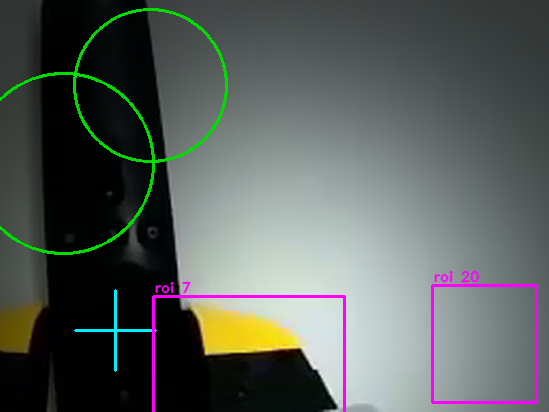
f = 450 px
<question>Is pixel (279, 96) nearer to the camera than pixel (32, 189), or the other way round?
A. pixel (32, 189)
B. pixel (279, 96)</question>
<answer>A.</answer>
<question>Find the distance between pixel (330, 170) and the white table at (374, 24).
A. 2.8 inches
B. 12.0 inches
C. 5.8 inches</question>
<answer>A.</answer>
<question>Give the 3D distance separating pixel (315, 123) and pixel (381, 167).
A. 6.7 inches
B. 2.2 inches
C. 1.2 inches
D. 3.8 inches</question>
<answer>C.</answer>
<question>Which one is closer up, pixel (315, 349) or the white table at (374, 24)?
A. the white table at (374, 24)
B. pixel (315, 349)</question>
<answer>B.</answer>
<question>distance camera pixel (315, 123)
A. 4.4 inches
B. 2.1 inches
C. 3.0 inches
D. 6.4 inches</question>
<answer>D.</answer>
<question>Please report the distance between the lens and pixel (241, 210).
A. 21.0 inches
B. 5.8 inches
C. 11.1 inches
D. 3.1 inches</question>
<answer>B.</answer>
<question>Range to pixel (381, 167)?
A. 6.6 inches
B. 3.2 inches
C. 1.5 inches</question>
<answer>A.</answer>
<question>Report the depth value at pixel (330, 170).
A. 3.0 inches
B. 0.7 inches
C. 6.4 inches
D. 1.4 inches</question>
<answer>C.</answer>
